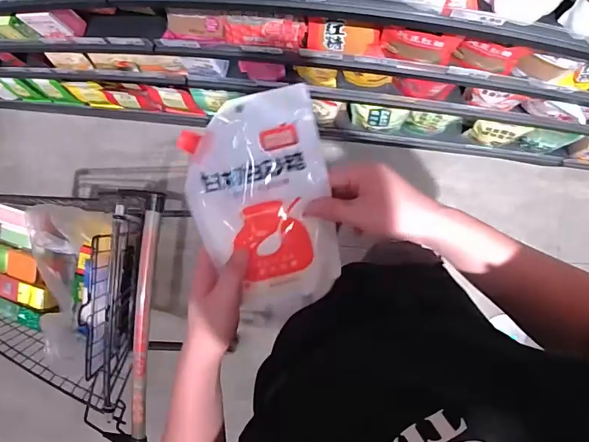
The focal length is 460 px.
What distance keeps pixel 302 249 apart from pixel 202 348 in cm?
14.7

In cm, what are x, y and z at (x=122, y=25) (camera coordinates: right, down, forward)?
(-42.5, -44.9, 97.0)

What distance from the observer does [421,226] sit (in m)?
0.427

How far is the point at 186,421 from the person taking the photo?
442 mm

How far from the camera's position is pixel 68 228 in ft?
3.065

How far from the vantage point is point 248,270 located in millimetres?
464

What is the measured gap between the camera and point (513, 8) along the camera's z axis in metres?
0.618

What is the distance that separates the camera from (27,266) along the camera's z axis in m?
1.066

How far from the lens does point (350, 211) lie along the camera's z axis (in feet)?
1.504

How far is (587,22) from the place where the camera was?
585 millimetres

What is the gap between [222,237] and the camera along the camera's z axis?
0.466m

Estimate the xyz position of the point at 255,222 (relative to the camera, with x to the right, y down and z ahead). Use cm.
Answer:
(-4.0, 0.2, 46.9)

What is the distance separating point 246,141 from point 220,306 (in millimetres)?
166

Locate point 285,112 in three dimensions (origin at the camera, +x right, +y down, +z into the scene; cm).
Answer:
(-1.0, -10.9, 45.4)
